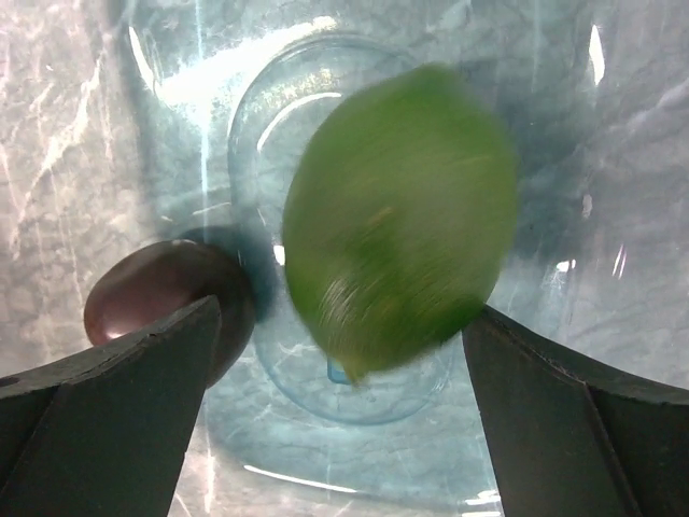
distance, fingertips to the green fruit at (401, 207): 56 mm
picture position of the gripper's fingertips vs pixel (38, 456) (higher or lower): higher
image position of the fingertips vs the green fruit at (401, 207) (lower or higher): lower
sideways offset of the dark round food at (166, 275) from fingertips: 65 mm to the left
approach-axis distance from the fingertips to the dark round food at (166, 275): 14 mm
